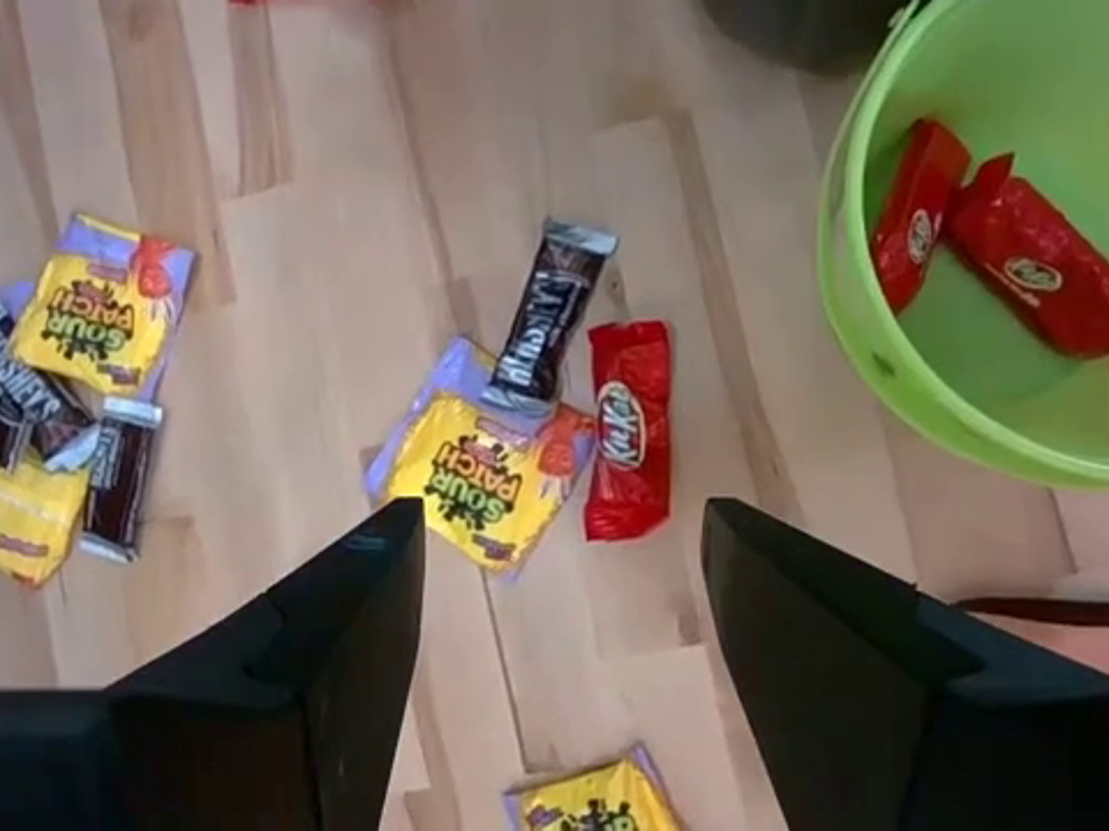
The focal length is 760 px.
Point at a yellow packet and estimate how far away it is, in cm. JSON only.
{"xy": [102, 315], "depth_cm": 35.8}
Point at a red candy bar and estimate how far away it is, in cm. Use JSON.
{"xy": [624, 508], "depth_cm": 30.2}
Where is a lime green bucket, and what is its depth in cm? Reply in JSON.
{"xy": [1098, 84], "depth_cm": 24.7}
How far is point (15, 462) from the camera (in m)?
0.357
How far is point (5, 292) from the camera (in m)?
0.373
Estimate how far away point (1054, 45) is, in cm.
23.5
